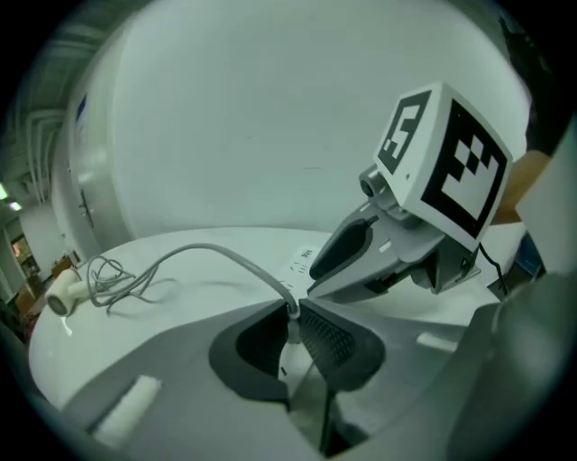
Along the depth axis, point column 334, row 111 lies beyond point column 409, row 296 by 10.1 cm.
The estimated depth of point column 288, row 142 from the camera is 30.6 cm.
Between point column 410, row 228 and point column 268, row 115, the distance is 37.5 cm.
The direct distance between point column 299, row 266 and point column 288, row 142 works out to 29.5 cm.
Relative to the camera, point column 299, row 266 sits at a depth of 19.9 cm.
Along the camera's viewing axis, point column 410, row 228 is 7.0 cm out.
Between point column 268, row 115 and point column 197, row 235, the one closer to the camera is point column 268, row 115.
